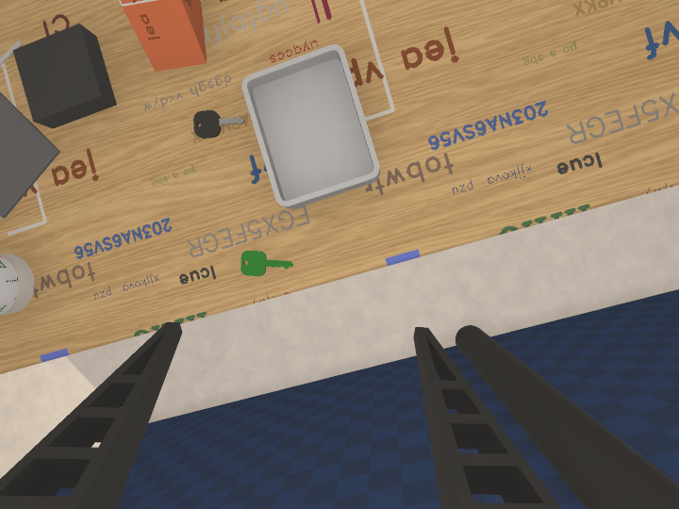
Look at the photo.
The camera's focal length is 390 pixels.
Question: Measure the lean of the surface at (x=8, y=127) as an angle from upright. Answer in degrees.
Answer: 90

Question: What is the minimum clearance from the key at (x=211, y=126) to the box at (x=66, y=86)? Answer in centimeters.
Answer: 7.0

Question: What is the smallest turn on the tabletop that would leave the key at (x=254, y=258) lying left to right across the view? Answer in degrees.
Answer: 2

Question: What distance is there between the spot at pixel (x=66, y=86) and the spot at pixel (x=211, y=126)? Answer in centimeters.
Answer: 11.8

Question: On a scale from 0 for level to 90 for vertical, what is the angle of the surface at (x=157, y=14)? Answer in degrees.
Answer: 51

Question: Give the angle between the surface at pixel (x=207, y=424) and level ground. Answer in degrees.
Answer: 90

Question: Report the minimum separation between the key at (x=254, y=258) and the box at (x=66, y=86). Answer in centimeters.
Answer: 16.6

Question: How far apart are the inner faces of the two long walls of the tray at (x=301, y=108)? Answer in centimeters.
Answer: 7.4

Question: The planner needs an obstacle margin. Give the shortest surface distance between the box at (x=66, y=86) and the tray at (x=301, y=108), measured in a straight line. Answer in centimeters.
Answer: 11.4

